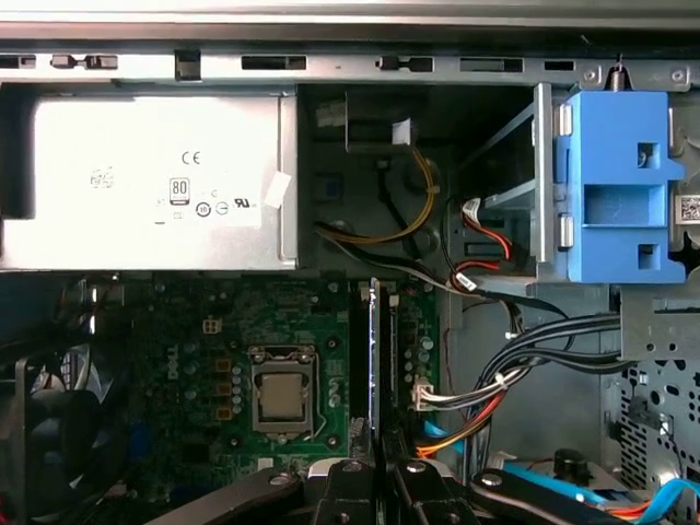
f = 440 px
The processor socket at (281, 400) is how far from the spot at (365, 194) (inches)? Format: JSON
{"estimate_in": 6.7}
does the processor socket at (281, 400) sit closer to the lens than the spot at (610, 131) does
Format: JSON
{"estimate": false}
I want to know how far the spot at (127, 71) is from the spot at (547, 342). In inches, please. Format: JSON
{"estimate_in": 11.0}
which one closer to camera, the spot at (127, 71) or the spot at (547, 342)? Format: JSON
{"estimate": "spot at (127, 71)"}
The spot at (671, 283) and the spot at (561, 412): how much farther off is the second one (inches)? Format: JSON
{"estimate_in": 6.7}
